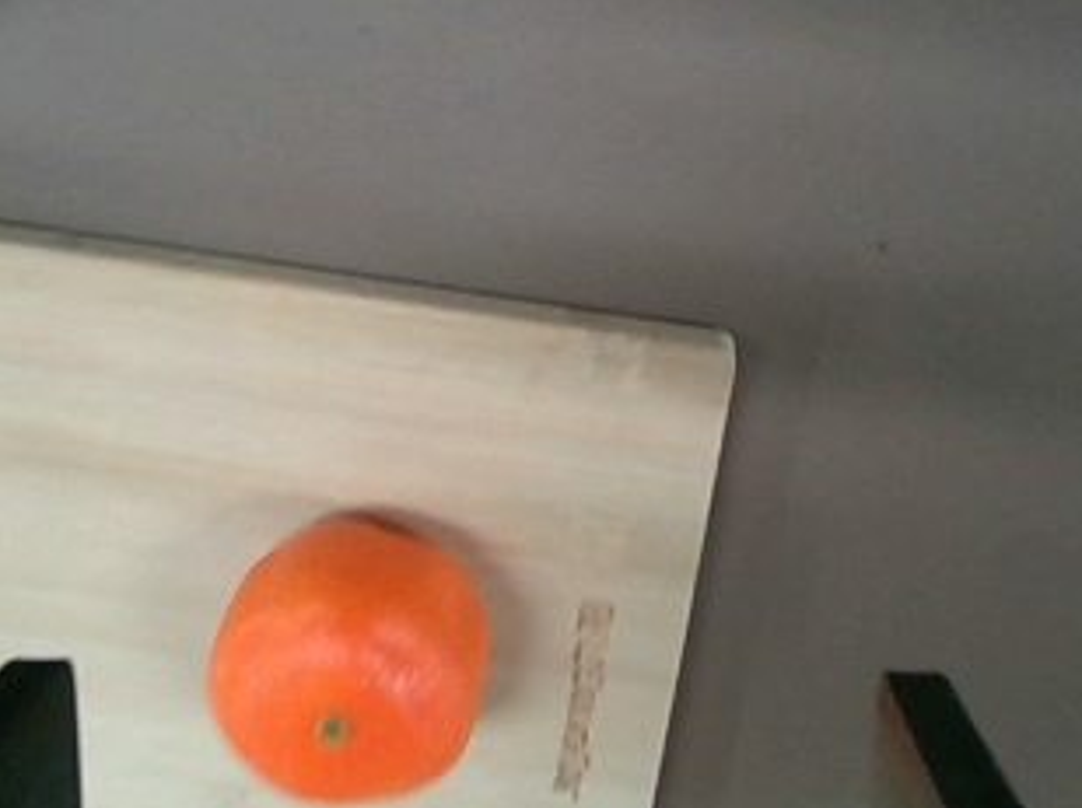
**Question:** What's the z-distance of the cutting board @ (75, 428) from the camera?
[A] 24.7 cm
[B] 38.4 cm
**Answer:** [B]

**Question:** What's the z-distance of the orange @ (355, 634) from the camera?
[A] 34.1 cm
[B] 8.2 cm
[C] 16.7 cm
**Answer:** [A]

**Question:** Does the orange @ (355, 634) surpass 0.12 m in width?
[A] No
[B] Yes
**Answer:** [A]

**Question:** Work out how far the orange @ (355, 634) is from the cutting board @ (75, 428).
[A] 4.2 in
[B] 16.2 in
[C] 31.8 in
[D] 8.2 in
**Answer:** [A]

